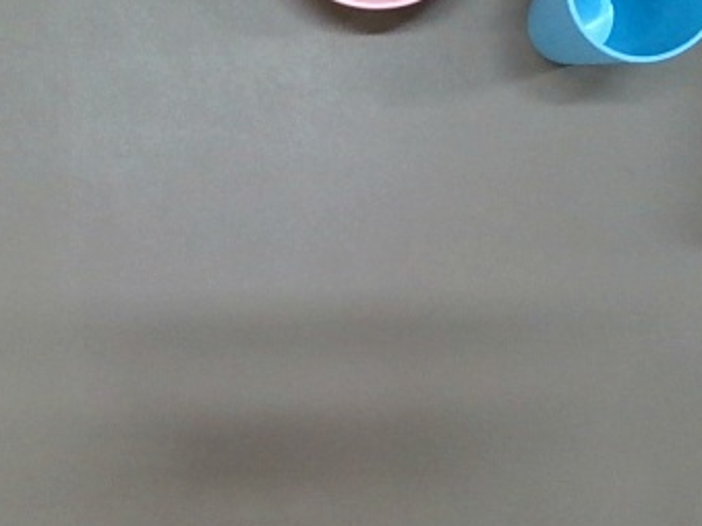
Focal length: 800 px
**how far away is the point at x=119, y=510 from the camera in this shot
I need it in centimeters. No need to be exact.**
54 cm

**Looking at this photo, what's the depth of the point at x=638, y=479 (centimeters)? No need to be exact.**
58 cm

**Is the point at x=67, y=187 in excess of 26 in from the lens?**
no

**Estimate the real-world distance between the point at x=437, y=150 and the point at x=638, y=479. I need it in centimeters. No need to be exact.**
27 cm

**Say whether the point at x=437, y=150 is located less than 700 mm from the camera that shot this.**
yes

